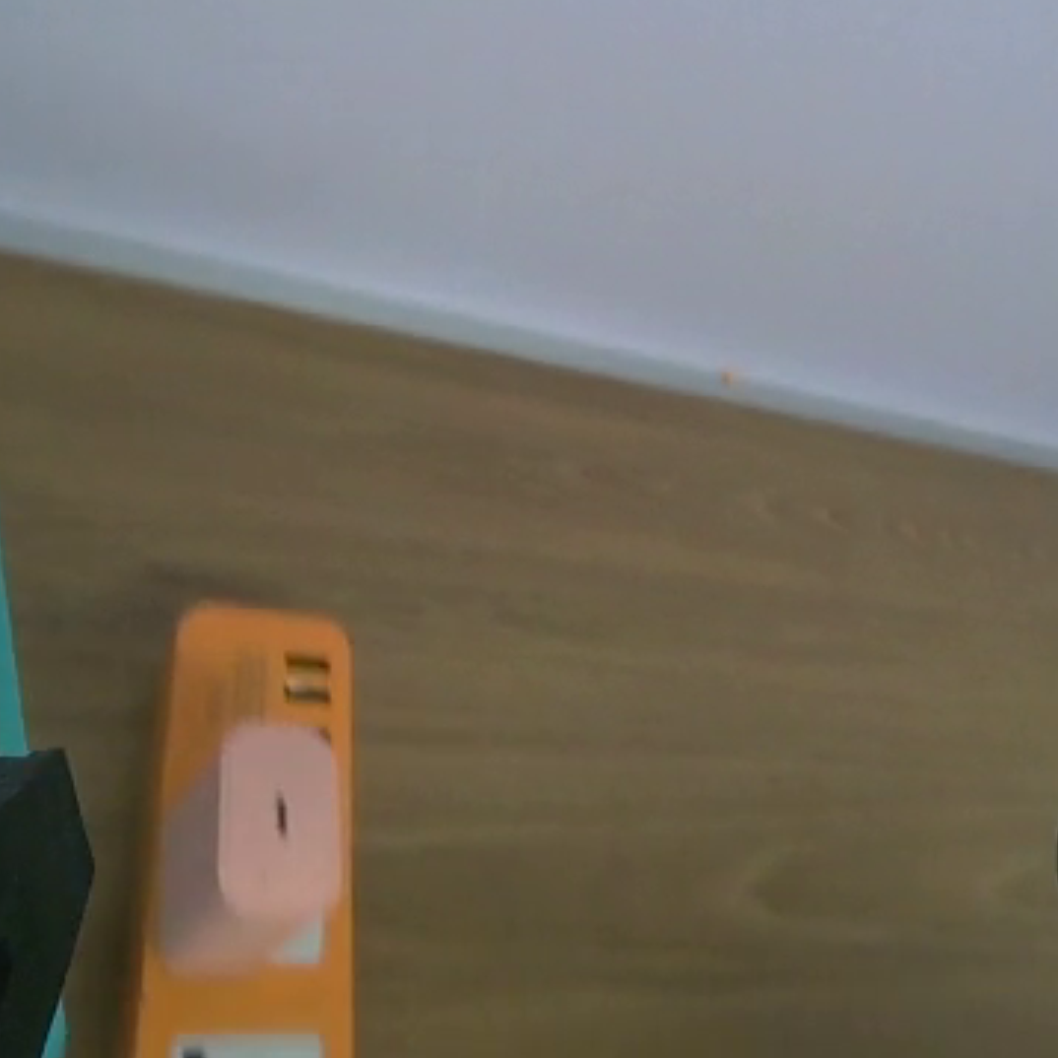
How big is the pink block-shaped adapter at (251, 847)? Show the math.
Real span ~ 5.6 cm
Opposite edges: (251, 722), (251, 970)
Span in pixels = 970 - 722 = 248 px
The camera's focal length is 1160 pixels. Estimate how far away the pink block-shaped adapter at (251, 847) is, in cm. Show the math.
Depth = focal length * real span / span in pixels = 1160 * 5.6 / 248 = 26.2 cm
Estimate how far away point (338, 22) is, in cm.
39.2
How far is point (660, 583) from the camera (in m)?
0.451
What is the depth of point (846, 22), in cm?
42.4
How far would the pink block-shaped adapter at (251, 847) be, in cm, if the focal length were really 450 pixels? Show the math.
Depth = focal length * real span / span in pixels = 450 * 5.6 / 248 = 10.2 cm
